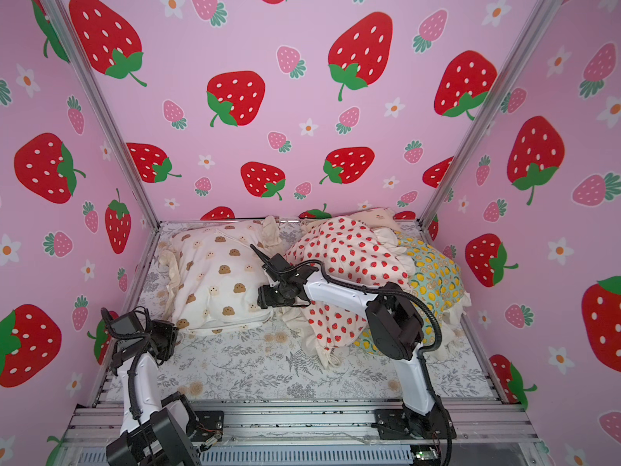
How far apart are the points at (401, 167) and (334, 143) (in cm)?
28.2
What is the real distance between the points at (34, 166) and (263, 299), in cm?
64.5
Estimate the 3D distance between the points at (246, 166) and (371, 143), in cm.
46.2
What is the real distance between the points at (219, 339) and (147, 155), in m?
0.698
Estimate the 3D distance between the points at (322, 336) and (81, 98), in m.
0.986
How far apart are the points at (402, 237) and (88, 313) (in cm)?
100.1
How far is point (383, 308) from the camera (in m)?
0.531
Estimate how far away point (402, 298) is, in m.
0.560
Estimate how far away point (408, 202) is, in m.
1.212
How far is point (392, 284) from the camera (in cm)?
56.7
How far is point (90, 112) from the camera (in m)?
0.855
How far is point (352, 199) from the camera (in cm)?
120.1
